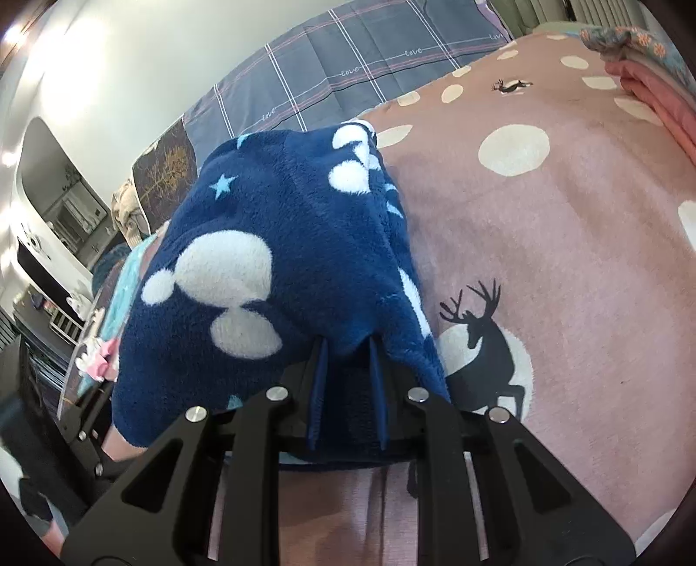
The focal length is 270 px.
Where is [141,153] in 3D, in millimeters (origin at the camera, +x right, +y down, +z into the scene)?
(-1156, -689, 1033)

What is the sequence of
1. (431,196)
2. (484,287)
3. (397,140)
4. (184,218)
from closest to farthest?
(484,287)
(184,218)
(431,196)
(397,140)

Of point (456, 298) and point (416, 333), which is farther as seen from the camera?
point (456, 298)

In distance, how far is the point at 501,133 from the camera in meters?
0.195

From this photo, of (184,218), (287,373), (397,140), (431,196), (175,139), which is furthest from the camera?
(175,139)

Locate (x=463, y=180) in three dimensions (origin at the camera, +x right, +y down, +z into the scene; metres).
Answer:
(0.094, -0.079, 0.195)

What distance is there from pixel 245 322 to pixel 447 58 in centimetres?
106.1

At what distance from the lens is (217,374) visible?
0.344 feet

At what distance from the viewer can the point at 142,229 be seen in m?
1.164

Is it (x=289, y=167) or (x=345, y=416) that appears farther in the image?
(x=289, y=167)

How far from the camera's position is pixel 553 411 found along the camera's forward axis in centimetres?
8.4

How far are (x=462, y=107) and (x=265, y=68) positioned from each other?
3.178ft

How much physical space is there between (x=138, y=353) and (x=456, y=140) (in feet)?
1.026

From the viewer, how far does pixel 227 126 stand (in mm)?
935

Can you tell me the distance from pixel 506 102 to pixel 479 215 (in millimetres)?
201

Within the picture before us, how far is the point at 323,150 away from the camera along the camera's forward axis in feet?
0.576

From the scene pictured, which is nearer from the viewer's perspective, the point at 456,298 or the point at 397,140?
the point at 456,298

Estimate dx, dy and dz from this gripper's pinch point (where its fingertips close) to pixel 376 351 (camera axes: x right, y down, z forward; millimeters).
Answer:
(10, -7, -28)

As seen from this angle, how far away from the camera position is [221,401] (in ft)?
0.332

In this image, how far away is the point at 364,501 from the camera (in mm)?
97

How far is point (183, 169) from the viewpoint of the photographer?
3.387 ft

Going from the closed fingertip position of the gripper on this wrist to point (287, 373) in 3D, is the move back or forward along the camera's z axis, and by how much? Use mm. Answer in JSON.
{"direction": "back", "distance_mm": 40}

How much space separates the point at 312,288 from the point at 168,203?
4.511ft

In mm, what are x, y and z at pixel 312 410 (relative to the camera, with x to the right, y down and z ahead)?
(-11, 40, 73)

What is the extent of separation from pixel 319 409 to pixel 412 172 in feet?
0.744

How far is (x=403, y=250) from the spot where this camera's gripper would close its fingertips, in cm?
6.4

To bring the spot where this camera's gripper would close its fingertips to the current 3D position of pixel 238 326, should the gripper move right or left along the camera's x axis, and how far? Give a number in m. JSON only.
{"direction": "left", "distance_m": 0.050}
